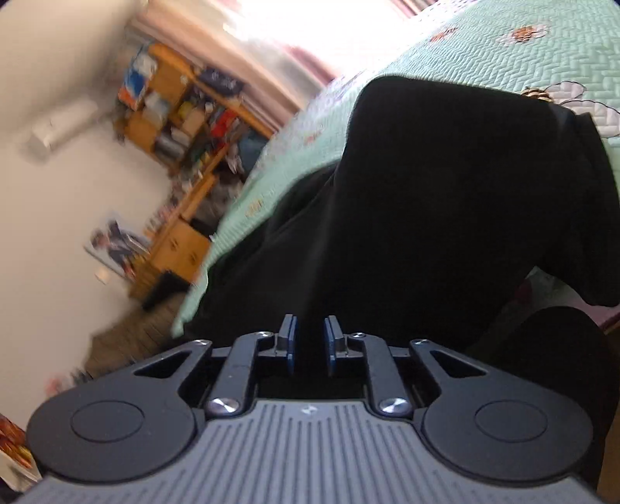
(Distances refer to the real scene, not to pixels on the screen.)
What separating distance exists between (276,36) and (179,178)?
64.06 inches

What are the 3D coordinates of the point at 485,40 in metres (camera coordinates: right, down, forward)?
(0.386, -0.472, 0.421)

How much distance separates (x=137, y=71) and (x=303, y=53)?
155.5cm

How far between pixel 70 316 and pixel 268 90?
2.41 metres

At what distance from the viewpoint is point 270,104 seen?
2.38m

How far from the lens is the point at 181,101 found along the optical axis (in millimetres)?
2264

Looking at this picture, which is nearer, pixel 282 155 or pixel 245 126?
pixel 282 155

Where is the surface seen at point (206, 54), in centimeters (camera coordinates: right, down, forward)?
(-97.3, -185.9, 210.3)

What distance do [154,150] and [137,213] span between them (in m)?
0.79

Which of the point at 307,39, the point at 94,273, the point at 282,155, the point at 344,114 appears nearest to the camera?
the point at 344,114

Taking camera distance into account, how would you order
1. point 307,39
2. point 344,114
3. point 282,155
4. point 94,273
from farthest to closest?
point 307,39
point 94,273
point 282,155
point 344,114

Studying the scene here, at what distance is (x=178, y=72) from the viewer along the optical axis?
198.4 cm

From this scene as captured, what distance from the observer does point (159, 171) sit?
2571 mm

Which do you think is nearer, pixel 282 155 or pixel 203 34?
pixel 282 155

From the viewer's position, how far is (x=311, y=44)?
2.09m

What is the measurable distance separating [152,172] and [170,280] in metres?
1.69

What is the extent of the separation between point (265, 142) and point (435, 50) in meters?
2.04

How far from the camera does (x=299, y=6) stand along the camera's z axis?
6.040 ft

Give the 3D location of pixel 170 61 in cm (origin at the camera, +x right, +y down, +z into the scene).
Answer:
(-124.3, -170.7, 192.0)

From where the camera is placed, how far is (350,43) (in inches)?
80.70

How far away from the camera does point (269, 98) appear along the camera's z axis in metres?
2.35

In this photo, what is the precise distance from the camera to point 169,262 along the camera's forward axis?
5.312 ft
